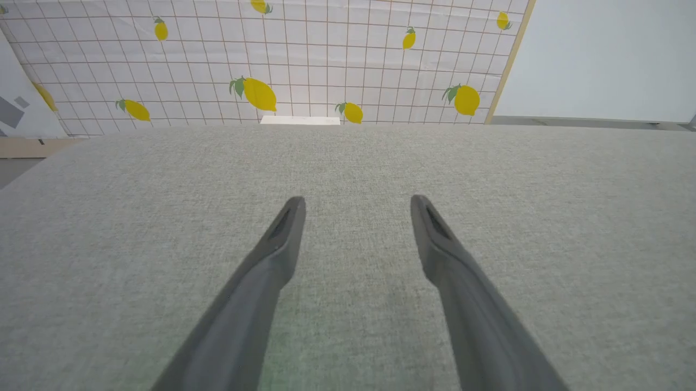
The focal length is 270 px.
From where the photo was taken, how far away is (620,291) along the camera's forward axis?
12.3cm

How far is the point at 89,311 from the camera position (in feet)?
0.379

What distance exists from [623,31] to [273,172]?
131.0 cm

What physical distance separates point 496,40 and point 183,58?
0.802 metres

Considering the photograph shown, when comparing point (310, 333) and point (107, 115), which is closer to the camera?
point (310, 333)

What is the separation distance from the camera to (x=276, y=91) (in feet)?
2.397

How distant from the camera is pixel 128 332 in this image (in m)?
0.109

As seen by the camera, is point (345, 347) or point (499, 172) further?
point (499, 172)

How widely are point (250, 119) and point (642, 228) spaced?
31.54 inches

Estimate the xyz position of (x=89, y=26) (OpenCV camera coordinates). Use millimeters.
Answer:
(-601, -373, 589)

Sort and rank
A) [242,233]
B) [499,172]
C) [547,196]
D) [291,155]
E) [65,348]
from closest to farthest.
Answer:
[65,348], [242,233], [547,196], [499,172], [291,155]

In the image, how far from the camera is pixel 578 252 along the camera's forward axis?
0.143 meters

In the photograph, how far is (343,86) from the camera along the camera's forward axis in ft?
2.412

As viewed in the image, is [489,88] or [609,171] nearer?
[609,171]

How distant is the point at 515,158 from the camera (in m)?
0.233

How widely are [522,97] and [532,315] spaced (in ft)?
3.702

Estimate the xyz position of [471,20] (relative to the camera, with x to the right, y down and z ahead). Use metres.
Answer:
(0.312, -0.412, 0.656)

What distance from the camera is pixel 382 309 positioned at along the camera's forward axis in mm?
118

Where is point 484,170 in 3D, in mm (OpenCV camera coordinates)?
(113, -13, 217)

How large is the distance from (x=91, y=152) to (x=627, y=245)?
429 mm

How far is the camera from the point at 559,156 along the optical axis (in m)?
0.239

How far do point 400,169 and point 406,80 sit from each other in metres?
0.597

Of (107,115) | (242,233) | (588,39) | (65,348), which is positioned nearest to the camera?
(65,348)
